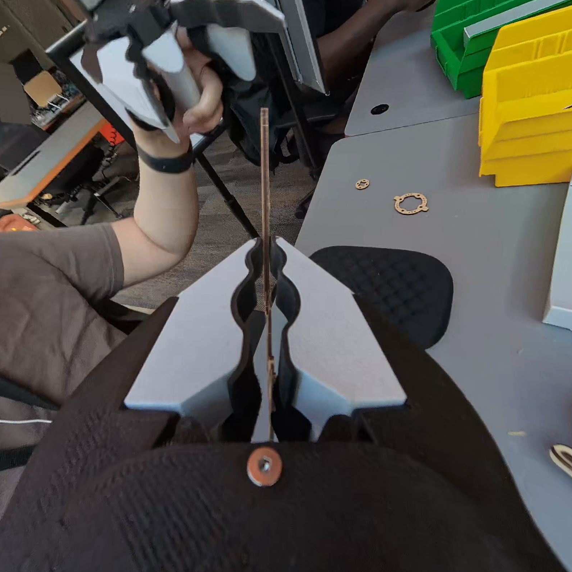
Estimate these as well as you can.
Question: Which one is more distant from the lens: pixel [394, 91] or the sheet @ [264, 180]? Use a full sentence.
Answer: Seen from the camera, of pixel [394, 91] and the sheet @ [264, 180] the further one is pixel [394, 91].

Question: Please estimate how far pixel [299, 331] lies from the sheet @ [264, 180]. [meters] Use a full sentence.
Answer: The real-world distance between pixel [299, 331] and the sheet @ [264, 180] is approximately 0.094 meters.

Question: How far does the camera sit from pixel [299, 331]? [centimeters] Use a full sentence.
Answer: The estimated depth of pixel [299, 331] from the camera is 8.4 centimeters.

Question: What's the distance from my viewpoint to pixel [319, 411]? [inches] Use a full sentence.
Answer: Measured from the camera, pixel [319, 411] is 2.9 inches away.

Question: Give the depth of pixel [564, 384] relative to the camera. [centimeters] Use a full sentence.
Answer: The camera sees pixel [564, 384] at a depth of 26.5 centimeters.

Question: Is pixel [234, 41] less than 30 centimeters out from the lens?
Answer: yes

